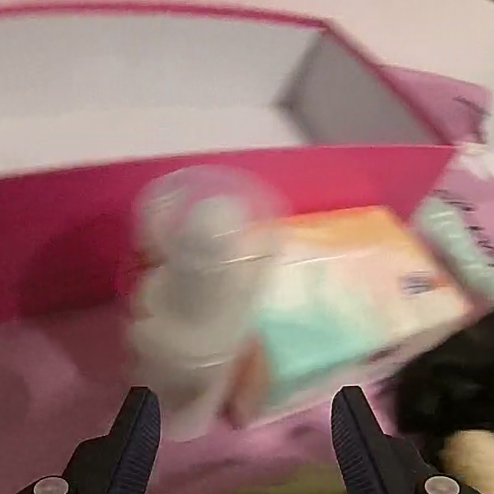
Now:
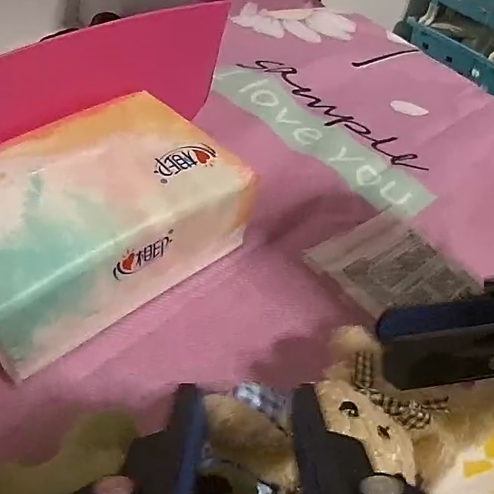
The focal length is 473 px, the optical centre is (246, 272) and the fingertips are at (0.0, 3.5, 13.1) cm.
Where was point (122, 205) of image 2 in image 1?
[385, 311]
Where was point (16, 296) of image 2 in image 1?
[295, 364]
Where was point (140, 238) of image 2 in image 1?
[390, 341]
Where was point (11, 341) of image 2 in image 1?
[276, 399]
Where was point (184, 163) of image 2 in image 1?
[426, 285]
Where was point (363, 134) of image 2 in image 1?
out of view
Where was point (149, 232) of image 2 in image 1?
[397, 337]
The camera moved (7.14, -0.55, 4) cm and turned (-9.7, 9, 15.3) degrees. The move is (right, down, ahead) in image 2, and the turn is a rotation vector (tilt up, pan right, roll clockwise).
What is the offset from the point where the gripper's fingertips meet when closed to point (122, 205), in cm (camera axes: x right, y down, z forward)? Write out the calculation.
Same point in image 1: (385, 311)
Lens distortion: small
With the camera's turn undone = (385, 311) rotated by (9.7, -9, -15.3) degrees = (303, 204)
Parallax in x = 303 − 122 = 181 px
Pixels from centre = 303 − 246 = 57 px
Depth = (focal length × move right − pixels from centre × move ahead) / parallax = (473 × 7.14 − 57 × 4) / 181 = (3377.22 − 228) / 181 = 3149.22 / 181 = 17.4 cm
Right of the camera = (x − centre x) × depth / focal length = (122 − 246) × 17.4 / 473 = -4.6 cm
Down from the camera = (y − centre y) × depth / focal length = (205 − 272) × 17.4 / 473 = -2.5 cm
From the fingertips = (right, down, depth) − fingertips = (-4.6, -2.5, 17.4) − (0.0, 3.5, 13.1) = (-4.6, -6.0, 4.3) cm
Between the fingers? no
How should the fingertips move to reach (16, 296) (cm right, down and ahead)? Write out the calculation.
Same point in image 1: (295, 364)
Lens distortion: too large to triangulate
Estimated depth ≈ 13.9 cm
Right of the camera ≈ -7.4 cm
Down from the camera ≈ 0.8 cm
From the fingertips = (right, down, depth) − fingertips = (-7.4, 0.8, 13.9) − (0.0, 3.5, 13.1) = (-7.4, -2.7, 0.8) cm
Between the fingers? no
